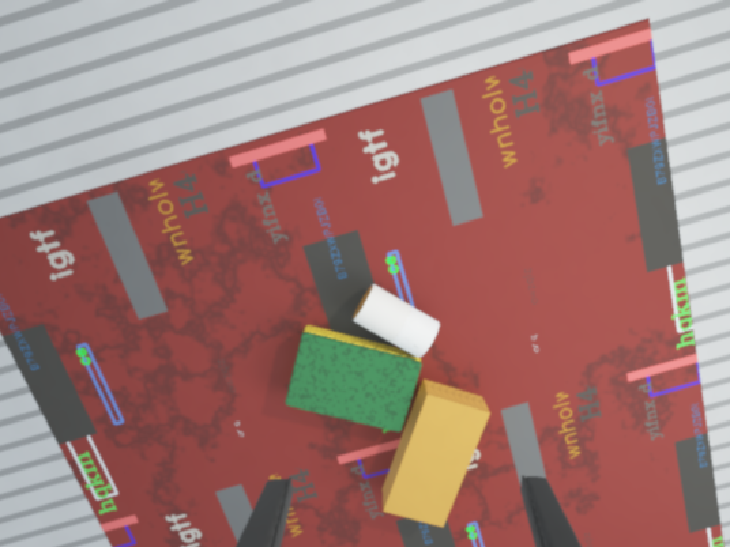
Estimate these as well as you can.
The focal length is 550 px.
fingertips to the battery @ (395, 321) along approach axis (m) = 0.25
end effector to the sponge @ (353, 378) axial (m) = 0.24
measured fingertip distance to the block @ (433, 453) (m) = 0.29
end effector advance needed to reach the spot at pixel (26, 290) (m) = 0.27
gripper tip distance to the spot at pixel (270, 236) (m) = 0.31
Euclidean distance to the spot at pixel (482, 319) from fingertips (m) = 0.30
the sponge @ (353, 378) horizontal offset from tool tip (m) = left by 0.04
